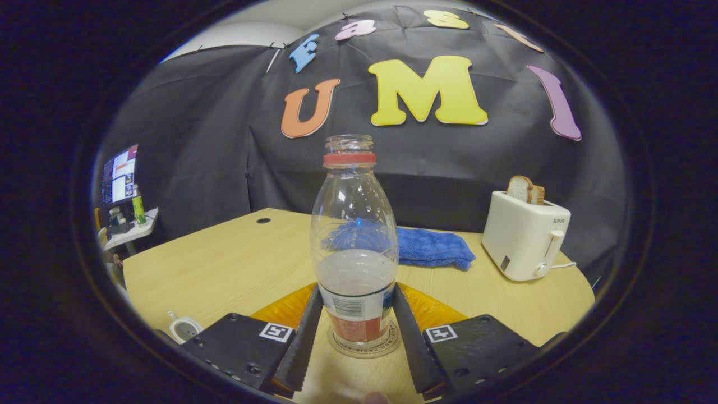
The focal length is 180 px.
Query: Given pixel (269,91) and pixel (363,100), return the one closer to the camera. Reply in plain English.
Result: Pixel (363,100) is in front.
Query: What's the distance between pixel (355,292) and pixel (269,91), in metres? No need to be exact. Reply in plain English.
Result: approx 1.34 metres
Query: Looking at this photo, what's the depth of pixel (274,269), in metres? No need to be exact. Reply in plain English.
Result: Somewhere near 0.34 metres.
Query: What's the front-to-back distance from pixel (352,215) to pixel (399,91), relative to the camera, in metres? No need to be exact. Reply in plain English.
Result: I'd say 0.39 metres.
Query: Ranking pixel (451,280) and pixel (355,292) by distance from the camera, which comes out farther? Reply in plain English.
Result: Pixel (451,280) is further away.
